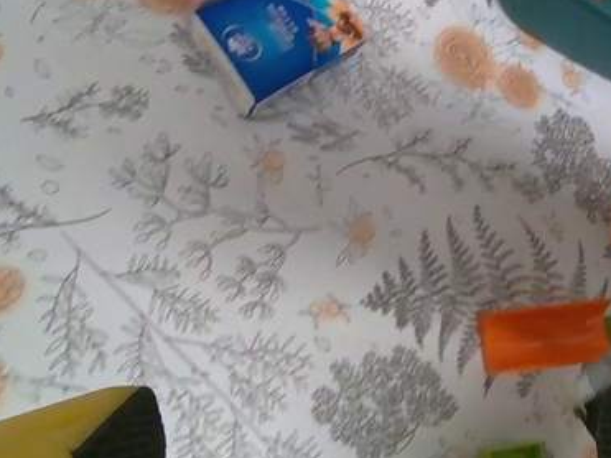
Input: Camera-to-spot at (203, 389) range?
Output: Approx. 29.6 centimeters.
Input: Depth-wise, which is further back, the spot at (310, 307) or the spot at (562, 43)?
Output: The spot at (562, 43).
Input: Could you work out the distance between the spot at (145, 366) and the spot at (40, 210)?
Output: Approx. 8.2 centimeters.
Input: Compute the depth of the spot at (145, 366) in camera coordinates.
Output: Approx. 29.1 centimeters.
Input: Tell me the distance from the camera to the spot at (494, 170).
Output: Approx. 36.4 centimeters.
Input: Which is nearer in depth, the spot at (493, 172) or the spot at (40, 210)?
Output: The spot at (40, 210).
